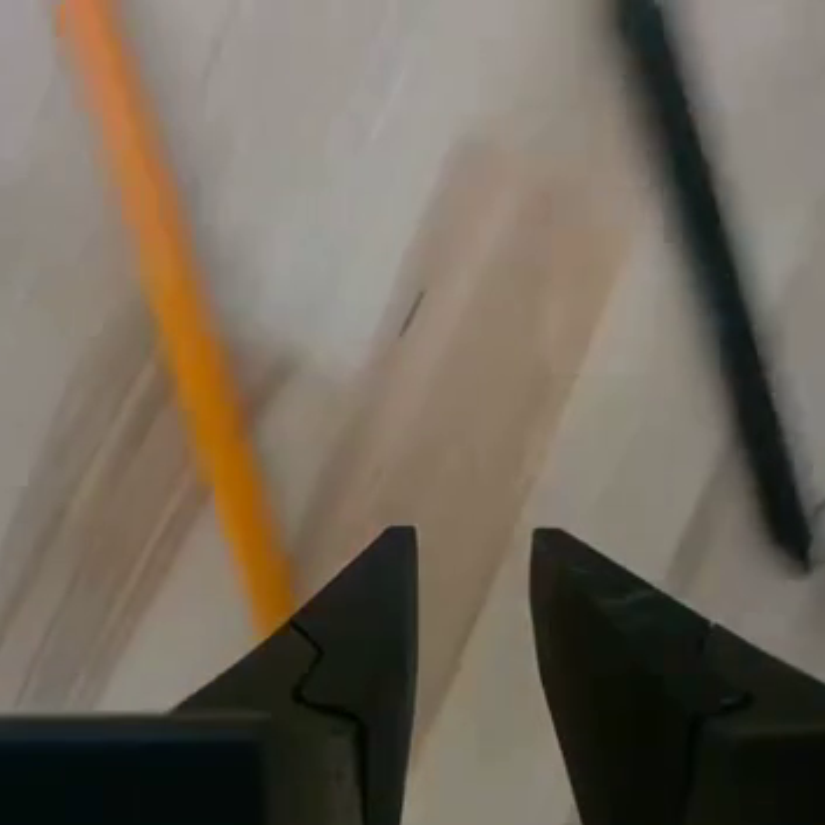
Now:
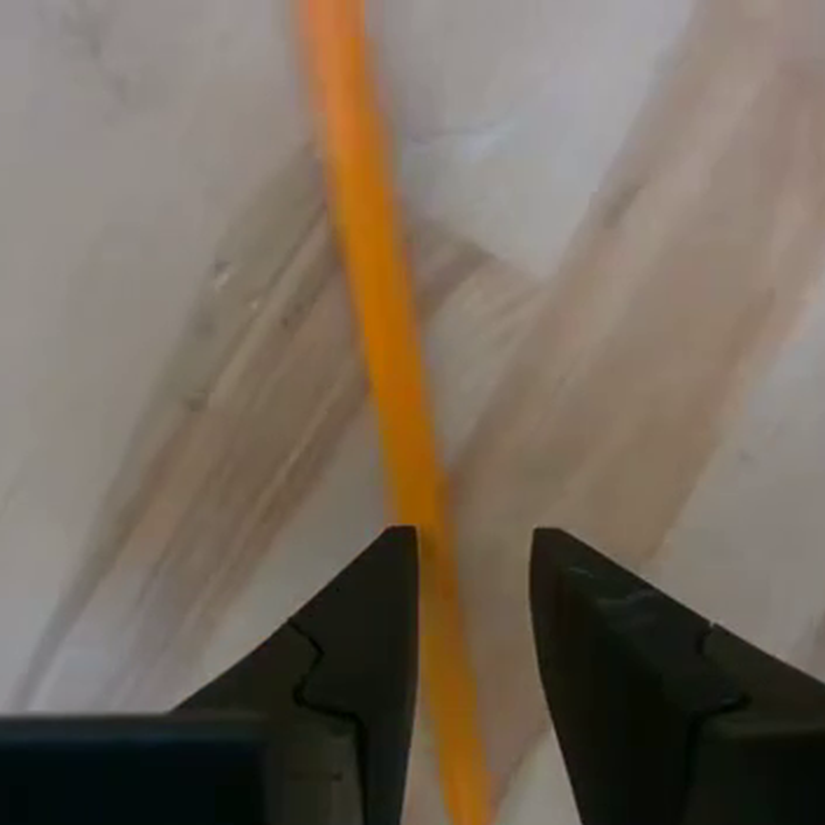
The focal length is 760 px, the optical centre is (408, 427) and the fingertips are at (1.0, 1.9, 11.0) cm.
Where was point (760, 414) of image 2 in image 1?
[560, 465]
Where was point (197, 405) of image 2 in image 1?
[59, 517]
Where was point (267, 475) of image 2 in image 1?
[123, 576]
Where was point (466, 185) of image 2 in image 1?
[271, 314]
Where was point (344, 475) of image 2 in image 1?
[194, 565]
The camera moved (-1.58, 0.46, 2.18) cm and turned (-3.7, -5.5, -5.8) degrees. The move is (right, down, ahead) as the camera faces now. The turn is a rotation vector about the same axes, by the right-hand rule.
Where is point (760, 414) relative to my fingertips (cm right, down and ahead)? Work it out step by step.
Match in image 1: (560, 465)
Lens distortion: small
Without the rotation = (560, 465) rotated by (3.7, 5.5, 5.8) degrees = (635, 436)
Disparity in x = 635 - 760 = -125 px
Pixels from centre = 635 - 408 = 227 px
Depth = (focal length × move right - pixels from centre × move ahead) / disparity = (760 × (-1.58) - 227 × 2.18) / (-125) = (-1200.8 - 494.86) / (-125) = -1695.66 / (-125) = 13.6 cm
Right of the camera = (x - centre x) × depth / focal length = (760 - 408) × 13.6 / 760 = 6.3 cm
Down from the camera = (y - centre y) × depth / focal length = (414 - 427) × 13.6 / 760 = -0.2 cm
From the fingertips = (right, down, depth) - fingertips = (6.3, -0.2, 13.6) - (1.0, 1.9, 11.0) = (5.3, -2.1, 2.6) cm
Between the fingers? no
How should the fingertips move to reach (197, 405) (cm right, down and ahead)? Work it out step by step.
Match in image 1: (59, 517)
Lens distortion: small
Without the rotation = (59, 517) rotated by (3.7, 5.5, 5.8) degrees = (140, 435)
Disparity in x = 140 - 197 = -57 px
Pixels from centre = 140 - 408 = -268 px
Depth = (focal length × move right - pixels from centre × move ahead) / disparity = (760 × (-1.58) - (-268) × 2.18) / (-57) = (-1200.8 - (-584.24)) / (-57) = -616.56 / (-57) = 10.8 cm
Right of the camera = (x - centre x) × depth / focal length = (197 - 408) × 10.8 / 760 = -3.0 cm
Down from the camera = (y - centre y) × depth / focal length = (405 - 427) × 10.8 / 760 = -0.3 cm
From the fingertips = (right, down, depth) - fingertips = (-3.0, -0.3, 10.8) - (1.0, 1.9, 11.0) = (-4.0, -2.2, -0.2) cm
Between the fingers? no
